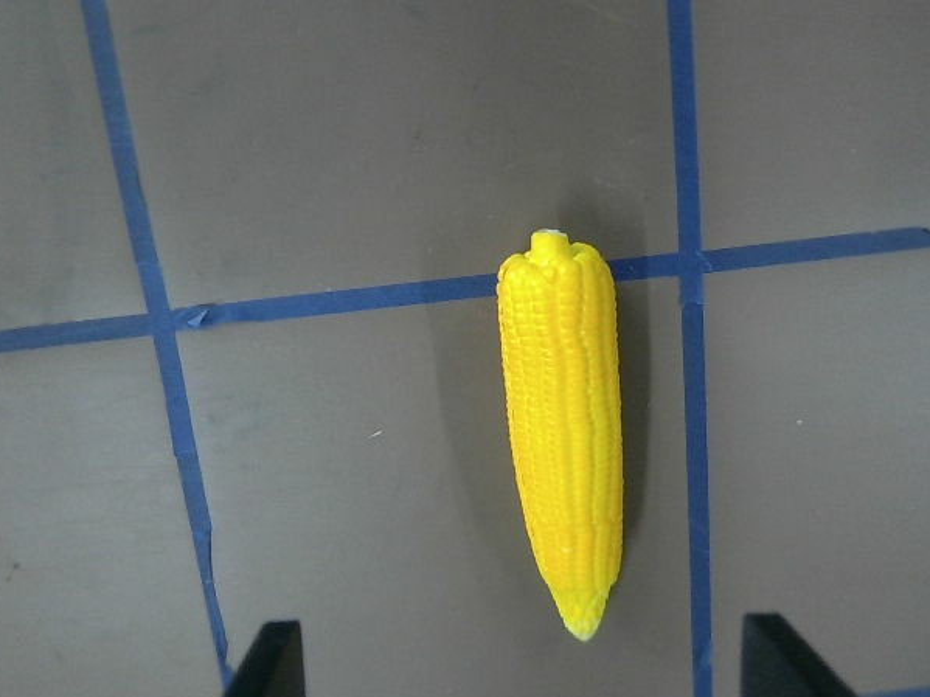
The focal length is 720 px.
how much further forward from the gripper tips to the corn at [556, 291]
Reply in plain English.
=> In the gripper's forward direction, the gap from the tips to the corn at [556, 291] measures 4.8 inches.
Move the end effector until it points at the corn at [556, 291] — how far in each direction, sideways and vertical? Reply in plain English.
=> For a straight-on approach to the corn at [556, 291], shift the end effector 0.9 inches right and 3.0 inches up.
